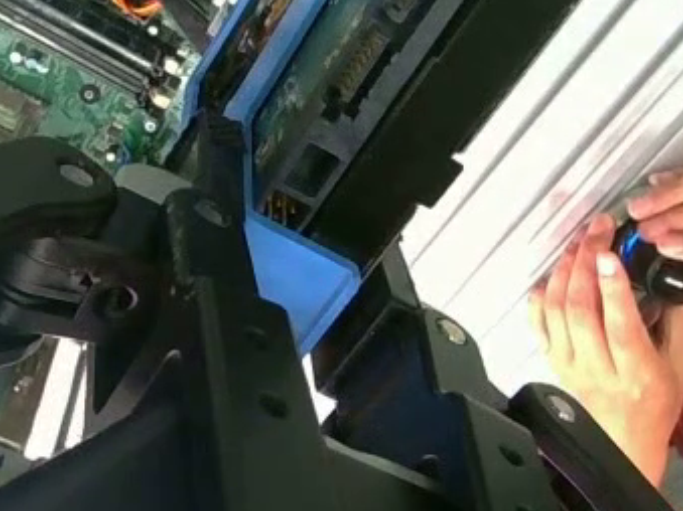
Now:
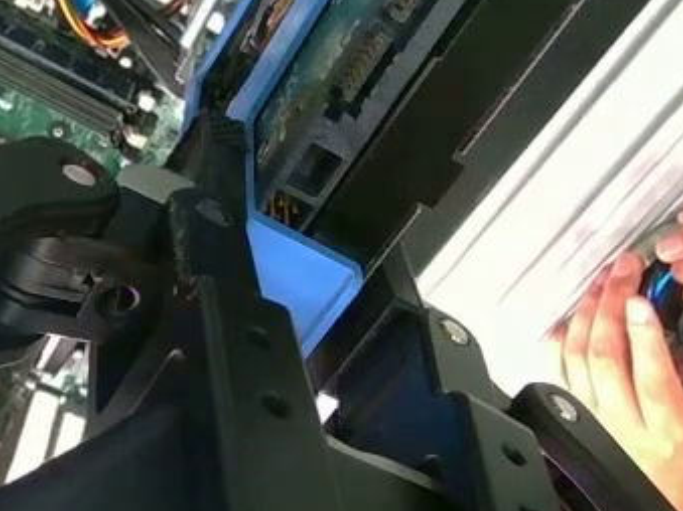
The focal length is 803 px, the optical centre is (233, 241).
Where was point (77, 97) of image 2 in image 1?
[108, 62]
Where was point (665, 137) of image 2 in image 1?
[636, 107]
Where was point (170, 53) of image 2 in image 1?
[197, 18]
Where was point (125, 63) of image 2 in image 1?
[153, 31]
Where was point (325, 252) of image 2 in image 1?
moved
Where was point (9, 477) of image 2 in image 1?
[38, 410]
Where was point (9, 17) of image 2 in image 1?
out of view
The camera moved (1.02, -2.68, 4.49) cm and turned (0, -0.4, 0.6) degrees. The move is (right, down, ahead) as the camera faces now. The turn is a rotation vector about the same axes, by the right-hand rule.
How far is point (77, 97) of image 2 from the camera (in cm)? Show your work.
Same point in image 1: (108, 62)
Lens distortion: small
Without the rotation = (108, 62) rotated by (0, 0.4, -0.6) degrees = (112, 63)
Parallax in x = 112 - 77 = 35 px
Pixels from centre = 112 - 233 = -121 px
Depth = (focal length · move right - pixels from centre · move ahead) / parallax = (803 · 1.02 - (-121) · 4.49) / 35 = (819.06 - (-543.29)) / 35 = 1362.35 / 35 = 38.9 cm
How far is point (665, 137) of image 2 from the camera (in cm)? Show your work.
Same point in image 1: (636, 107)
Lens distortion: small
Without the rotation = (636, 107) rotated by (0, 0.4, -0.6) degrees = (642, 102)
Parallax in y = 102 - 137 = -35 px
Pixels from centre = 102 - 241 = -139 px
Depth = (focal length · move down - pixels from centre · move ahead) / parallax = (803 · (-2.68) - (-139) · 4.49) / (-35) = (-2152.04 - (-624.11)) / (-35) = -1527.93 / (-35) = 43.7 cm
